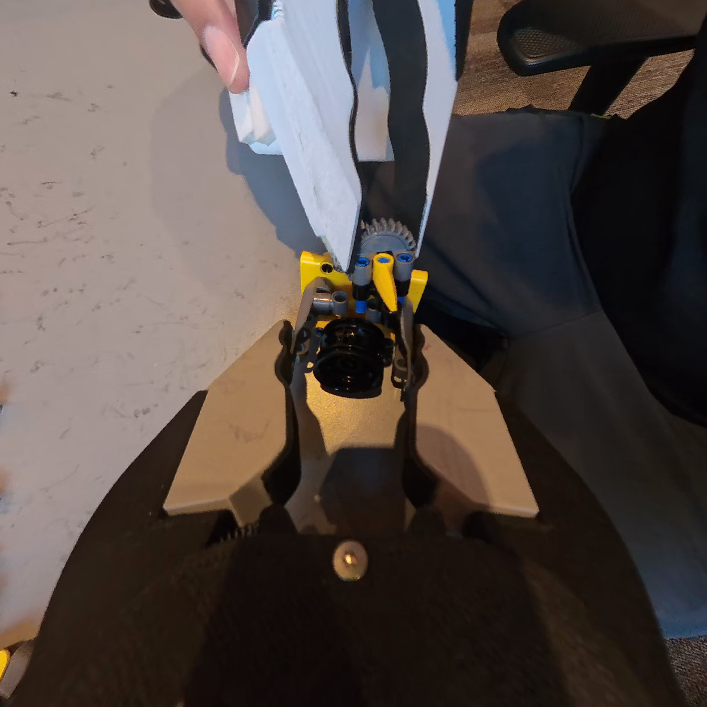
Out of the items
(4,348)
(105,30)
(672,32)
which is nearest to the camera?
(4,348)

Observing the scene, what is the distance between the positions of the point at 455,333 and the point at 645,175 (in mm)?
214

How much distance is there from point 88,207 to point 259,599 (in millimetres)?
214

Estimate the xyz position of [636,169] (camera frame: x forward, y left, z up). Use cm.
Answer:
(22.8, -21.8, 14.2)

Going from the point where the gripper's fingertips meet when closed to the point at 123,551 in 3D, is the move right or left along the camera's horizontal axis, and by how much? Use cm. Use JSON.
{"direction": "left", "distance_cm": 4.2}

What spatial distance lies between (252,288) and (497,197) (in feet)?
0.825

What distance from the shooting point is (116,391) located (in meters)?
0.142

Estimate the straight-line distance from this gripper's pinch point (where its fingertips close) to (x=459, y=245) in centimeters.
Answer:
18.7

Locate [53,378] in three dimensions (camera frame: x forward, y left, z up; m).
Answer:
(0.142, 0.144, -0.012)

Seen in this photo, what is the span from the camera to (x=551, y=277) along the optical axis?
267mm

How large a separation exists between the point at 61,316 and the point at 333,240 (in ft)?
0.489

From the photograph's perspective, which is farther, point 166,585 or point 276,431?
point 276,431

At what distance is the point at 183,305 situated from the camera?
15.4 cm

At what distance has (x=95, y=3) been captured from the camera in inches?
7.89

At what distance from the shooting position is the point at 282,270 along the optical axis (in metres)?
0.162

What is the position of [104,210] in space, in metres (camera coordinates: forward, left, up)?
(0.165, 0.138, 0.079)

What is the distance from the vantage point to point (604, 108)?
37.2 cm

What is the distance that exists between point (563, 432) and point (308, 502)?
8.84 inches

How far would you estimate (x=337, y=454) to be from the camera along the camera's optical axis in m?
0.141

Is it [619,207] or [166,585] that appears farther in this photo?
[619,207]

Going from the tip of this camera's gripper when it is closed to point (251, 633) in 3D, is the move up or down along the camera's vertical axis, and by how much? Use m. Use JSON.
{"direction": "down", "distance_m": 0.055}

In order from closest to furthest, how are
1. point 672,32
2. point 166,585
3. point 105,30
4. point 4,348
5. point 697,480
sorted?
point 166,585
point 4,348
point 105,30
point 697,480
point 672,32

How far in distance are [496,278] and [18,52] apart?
0.377 m

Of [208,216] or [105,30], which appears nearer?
[208,216]

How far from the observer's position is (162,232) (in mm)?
163

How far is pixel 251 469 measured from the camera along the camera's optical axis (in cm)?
6.9

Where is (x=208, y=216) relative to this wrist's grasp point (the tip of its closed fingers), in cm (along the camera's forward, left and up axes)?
(1.5, 8.1, 6.2)
